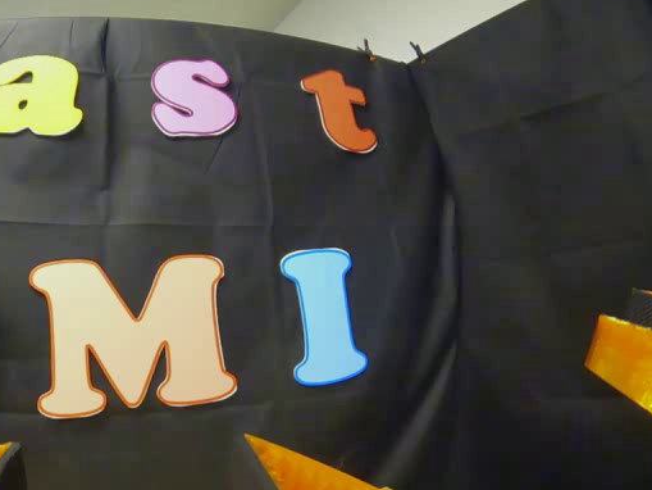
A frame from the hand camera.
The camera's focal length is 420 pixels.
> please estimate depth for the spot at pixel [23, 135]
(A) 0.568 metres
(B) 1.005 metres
(A)
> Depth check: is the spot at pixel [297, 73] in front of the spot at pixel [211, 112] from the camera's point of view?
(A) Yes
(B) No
(B)
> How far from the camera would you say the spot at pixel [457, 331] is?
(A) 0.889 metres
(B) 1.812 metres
(A)
